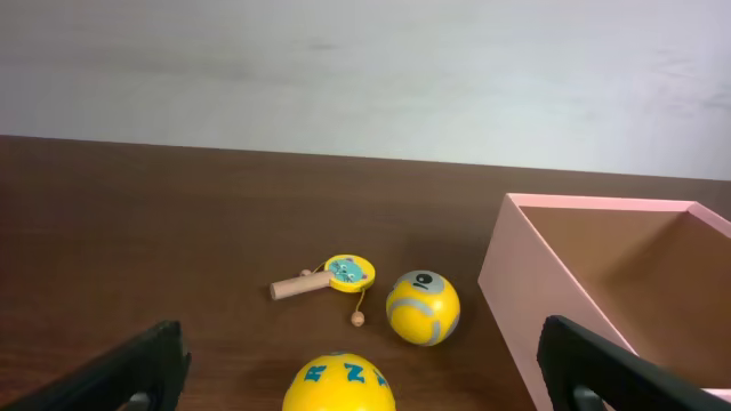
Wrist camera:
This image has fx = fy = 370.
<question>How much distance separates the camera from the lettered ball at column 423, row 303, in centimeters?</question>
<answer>27.3</answer>
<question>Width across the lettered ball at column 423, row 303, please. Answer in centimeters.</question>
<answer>5.4</answer>
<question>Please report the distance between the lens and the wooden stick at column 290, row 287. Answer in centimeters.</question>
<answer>32.6</answer>
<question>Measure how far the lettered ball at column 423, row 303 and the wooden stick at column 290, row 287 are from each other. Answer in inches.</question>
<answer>4.7</answer>
